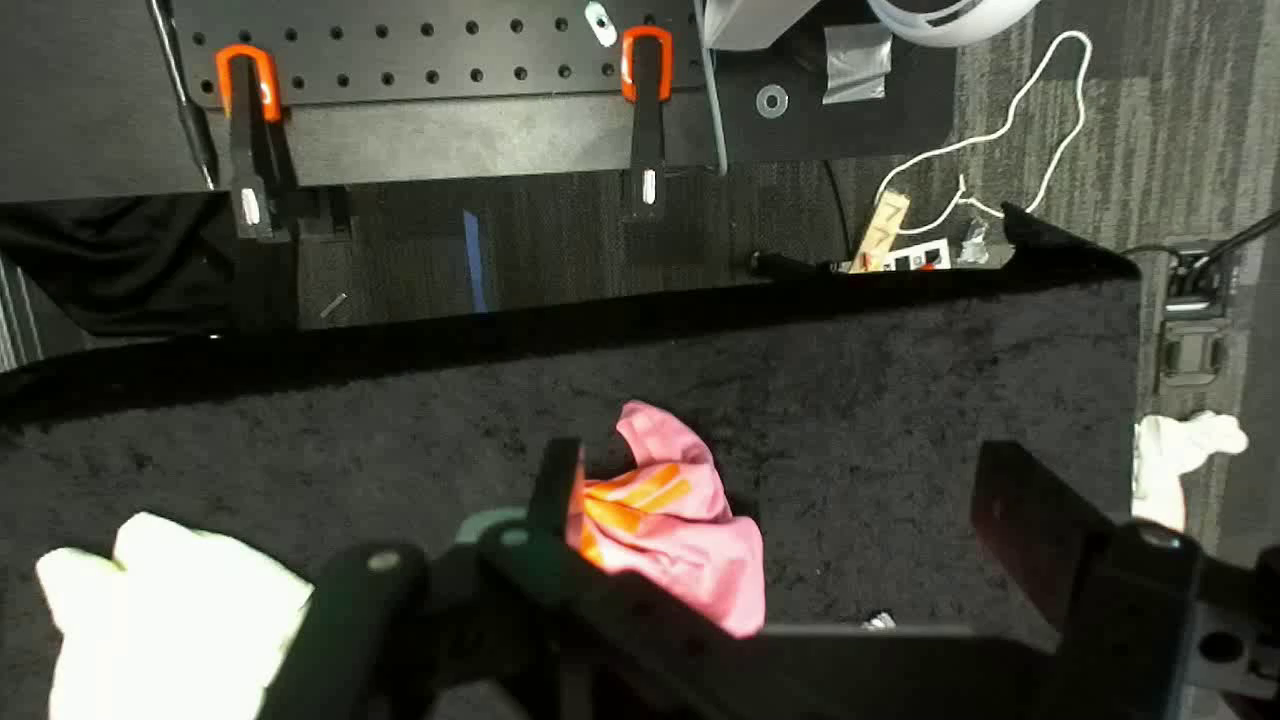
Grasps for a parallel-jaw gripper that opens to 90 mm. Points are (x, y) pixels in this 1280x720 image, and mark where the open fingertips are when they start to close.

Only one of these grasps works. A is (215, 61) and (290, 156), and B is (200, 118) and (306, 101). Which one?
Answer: B

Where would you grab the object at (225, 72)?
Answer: [[226, 152], [299, 142]]

